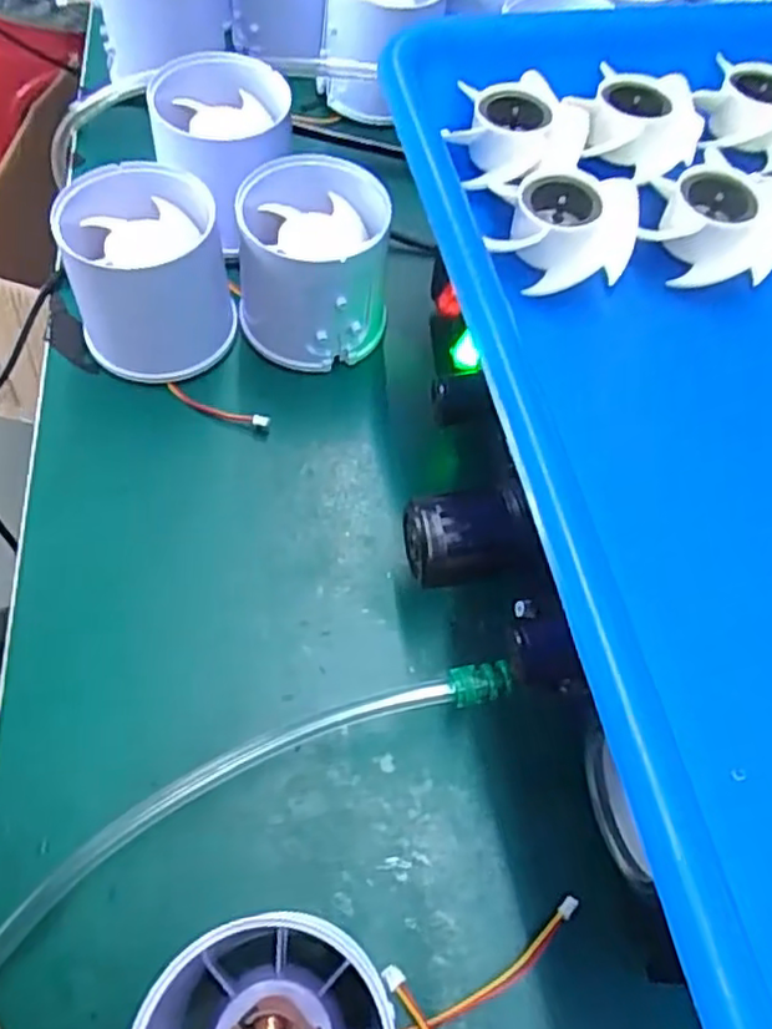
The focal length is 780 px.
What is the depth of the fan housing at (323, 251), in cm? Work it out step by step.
Endpoints: (313, 154), (313, 373)
True size: about 7.9 cm
Size in pixels = 373 - 154 = 219 px
Distance from the camera = focal length * true size / size in pixels = 780 * 7.9 / 219 = 28.1 cm
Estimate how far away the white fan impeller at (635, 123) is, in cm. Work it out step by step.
Endpoints: (565, 98), (693, 98)
True size: about 4.2 cm
Size in pixels = 693 - 565 = 128 px
Distance from the camera = focal length * true size / size in pixels = 780 * 4.2 / 128 = 25.6 cm
